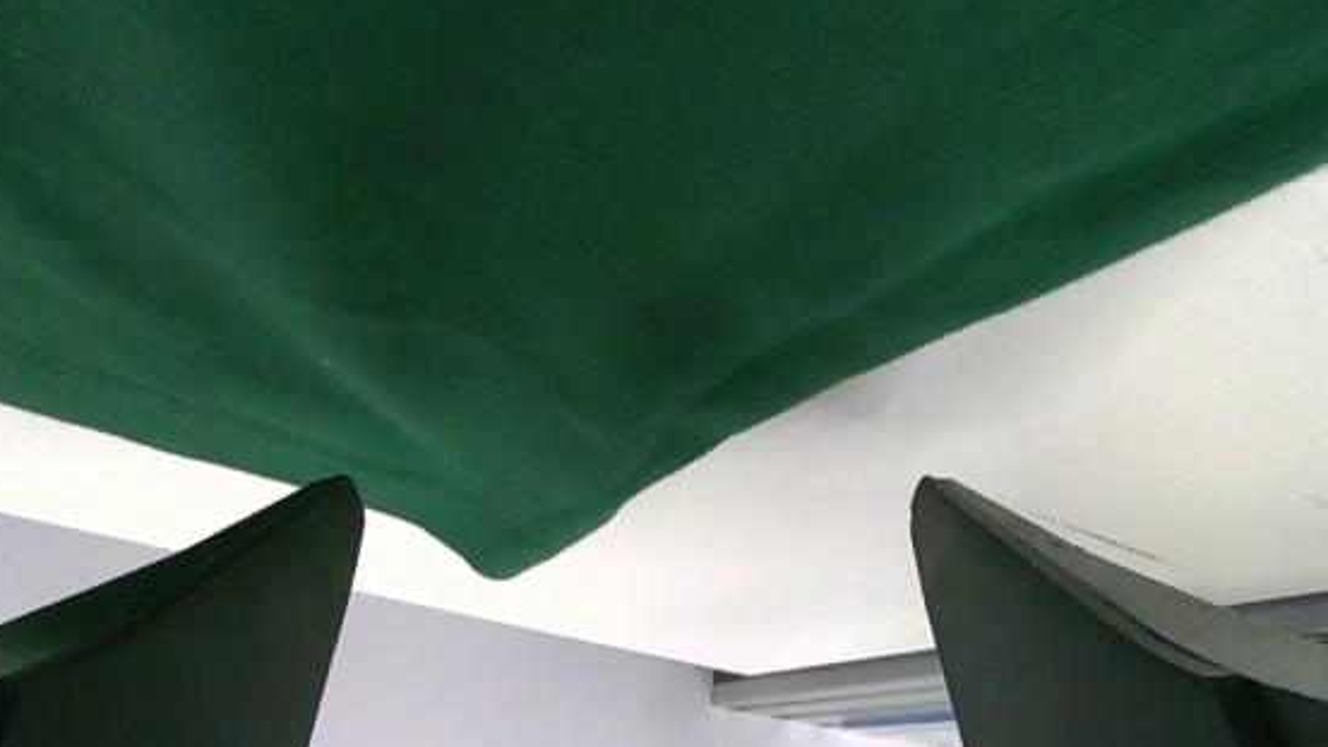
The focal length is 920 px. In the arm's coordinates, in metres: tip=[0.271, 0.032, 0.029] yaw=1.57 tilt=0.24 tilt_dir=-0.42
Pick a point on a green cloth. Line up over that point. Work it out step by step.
Green cloth: pixel (462, 157)
Going straight down, the gripper lands at: (652, 459)
Offset right in the image ~ -0.021 m
Offset up in the image ~ 0.066 m
Image right, in the arm's axes = (cos(yaw), sin(yaw)) = (cos(1.57), sin(1.57)) = (0.001, 1.000)
Image up, in the arm's axes = (-sin(yaw), cos(yaw)) = (-1.000, 0.001)
Move = offset right * image right + offset up * image up = -0.021 * (0.001, 1.000) + 0.066 * (-1.000, 0.001) = (-0.066, -0.021) m
Target = tip + move = (0.271, 0.032) + (-0.066, -0.021) = (0.205, 0.011) m
Length of the move = sqrt((-0.066)**2 + (-0.021)**2) = 0.069 m
Lined up to begin with (within 0.02 m)? 0.069 >= 0.02, so no
